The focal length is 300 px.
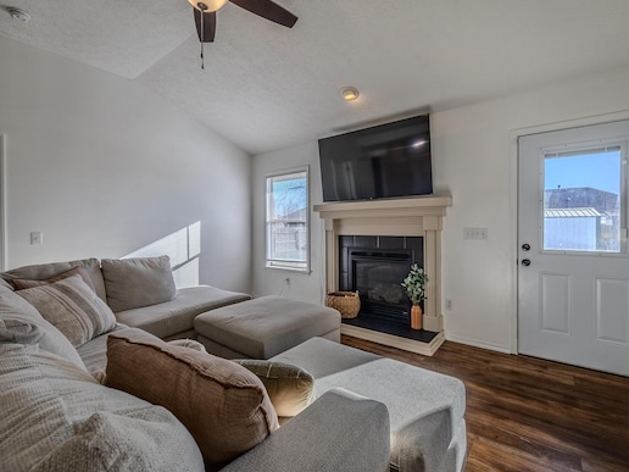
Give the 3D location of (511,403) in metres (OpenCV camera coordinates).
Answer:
(1.30, 1.09, 1.96)

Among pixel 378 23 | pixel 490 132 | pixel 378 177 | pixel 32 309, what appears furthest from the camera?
pixel 378 177

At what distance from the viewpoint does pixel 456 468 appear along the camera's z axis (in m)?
1.25

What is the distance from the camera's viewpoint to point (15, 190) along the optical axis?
2.71 m

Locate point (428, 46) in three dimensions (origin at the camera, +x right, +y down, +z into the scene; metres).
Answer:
(0.87, -1.43, 2.20)

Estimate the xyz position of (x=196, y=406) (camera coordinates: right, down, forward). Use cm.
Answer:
(-26, 38, 69)

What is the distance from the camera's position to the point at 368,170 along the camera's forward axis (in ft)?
10.9

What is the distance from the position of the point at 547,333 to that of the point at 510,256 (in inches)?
27.2

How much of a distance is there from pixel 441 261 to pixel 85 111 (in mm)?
3885

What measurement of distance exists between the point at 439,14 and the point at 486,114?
3.71 ft

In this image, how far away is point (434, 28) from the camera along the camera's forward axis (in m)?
2.04

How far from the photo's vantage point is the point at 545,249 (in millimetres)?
2473

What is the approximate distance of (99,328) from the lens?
1946mm

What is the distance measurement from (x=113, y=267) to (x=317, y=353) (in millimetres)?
1966

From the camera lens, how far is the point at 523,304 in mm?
2595

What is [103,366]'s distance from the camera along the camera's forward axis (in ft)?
5.30

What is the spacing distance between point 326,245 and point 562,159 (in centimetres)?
248

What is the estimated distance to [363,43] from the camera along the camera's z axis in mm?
2271

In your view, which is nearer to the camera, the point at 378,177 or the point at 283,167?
the point at 378,177

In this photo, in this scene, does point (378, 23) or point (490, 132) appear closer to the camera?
point (378, 23)

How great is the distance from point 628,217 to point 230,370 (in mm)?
2921

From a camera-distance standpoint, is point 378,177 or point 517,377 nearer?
point 517,377

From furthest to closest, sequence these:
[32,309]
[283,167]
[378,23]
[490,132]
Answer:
[283,167]
[490,132]
[378,23]
[32,309]
